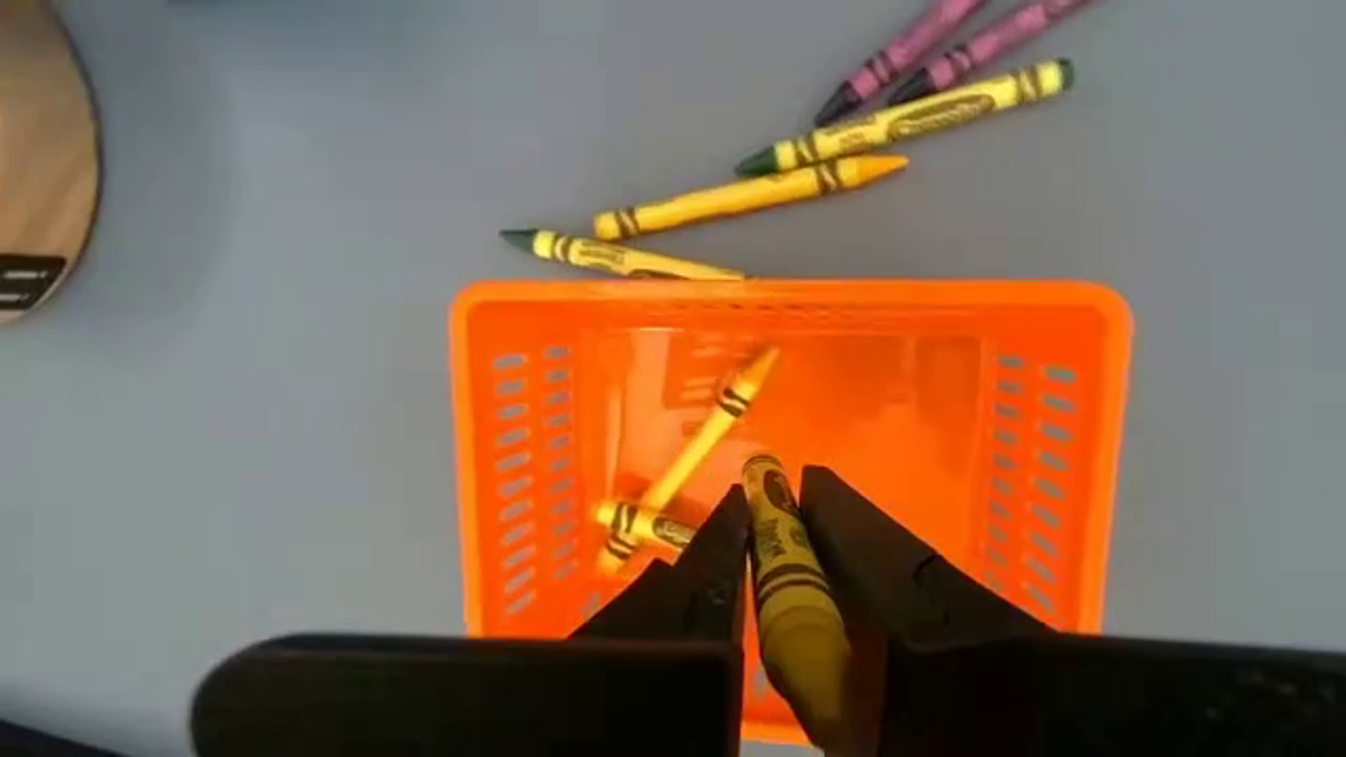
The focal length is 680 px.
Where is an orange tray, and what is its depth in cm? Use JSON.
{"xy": [947, 387], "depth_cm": 20.1}
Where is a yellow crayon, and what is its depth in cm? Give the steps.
Position in the image: (749, 196)
Edges: (596, 228), (907, 161)
Span in pixels = √((907 − 596)² + (228 − 161)²) = 318 px
True span ≈ 9.2 cm
Depth = focal length × true span / span in pixels = 680 × 9.2 / 318 = 19.7 cm
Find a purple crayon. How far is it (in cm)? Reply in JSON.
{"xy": [894, 59], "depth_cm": 18.7}
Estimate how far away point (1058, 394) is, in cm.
16.0
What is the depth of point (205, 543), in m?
0.264
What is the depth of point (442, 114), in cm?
21.8
